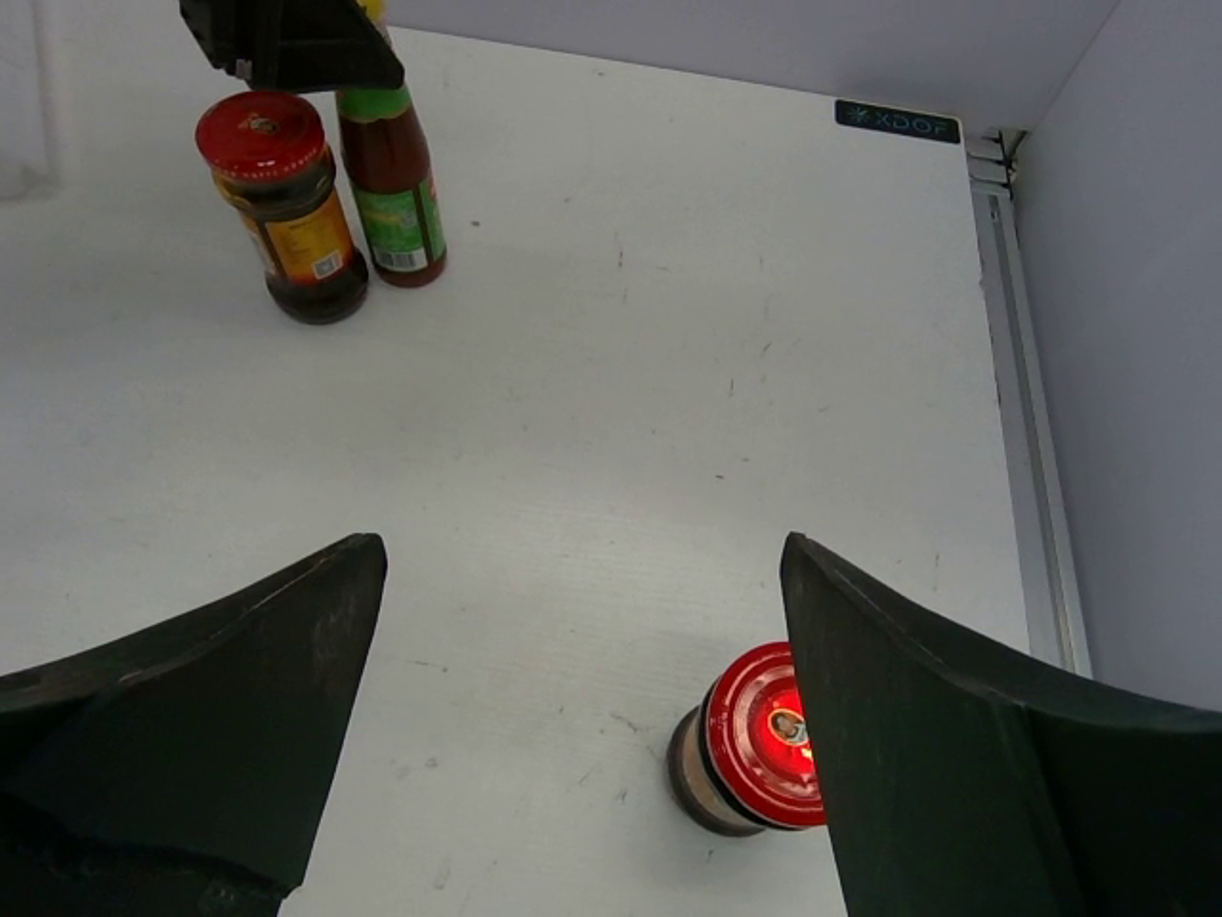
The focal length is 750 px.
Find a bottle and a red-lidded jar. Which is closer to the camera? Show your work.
Bottle: at (384, 144), depth ~ 42.3 cm
Red-lidded jar: at (739, 759), depth ~ 26.9 cm
Comparison: 26.9 < 42.3
Closer: red-lidded jar
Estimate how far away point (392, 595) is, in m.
0.425
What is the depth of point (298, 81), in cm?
36.7
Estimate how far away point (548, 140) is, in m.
0.605
